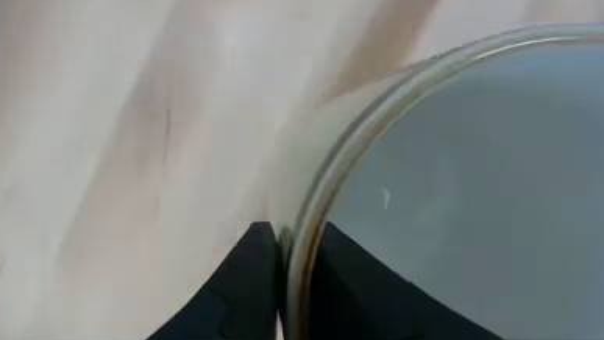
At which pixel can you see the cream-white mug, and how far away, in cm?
(534, 216), 12.9 cm

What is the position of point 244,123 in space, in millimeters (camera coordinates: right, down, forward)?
(-33, -26, 285)

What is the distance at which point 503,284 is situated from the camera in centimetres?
13.2

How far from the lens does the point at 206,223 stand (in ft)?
0.960

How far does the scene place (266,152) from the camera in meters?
0.289

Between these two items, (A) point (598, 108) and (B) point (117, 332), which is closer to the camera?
(A) point (598, 108)

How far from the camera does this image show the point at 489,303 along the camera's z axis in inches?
5.23

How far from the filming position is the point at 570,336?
0.135m

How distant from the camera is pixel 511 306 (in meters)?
0.133

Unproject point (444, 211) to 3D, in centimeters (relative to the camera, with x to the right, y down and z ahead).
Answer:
(3.3, 1.0, 12.5)

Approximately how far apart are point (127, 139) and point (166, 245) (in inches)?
2.61

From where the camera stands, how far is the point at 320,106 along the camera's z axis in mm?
287

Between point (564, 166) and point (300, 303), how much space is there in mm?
76

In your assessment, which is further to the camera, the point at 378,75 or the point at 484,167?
the point at 378,75

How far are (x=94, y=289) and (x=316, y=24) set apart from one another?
202 millimetres

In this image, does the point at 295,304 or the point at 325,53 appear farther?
the point at 325,53

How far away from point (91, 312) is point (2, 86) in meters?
0.144

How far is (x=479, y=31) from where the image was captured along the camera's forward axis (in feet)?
0.946
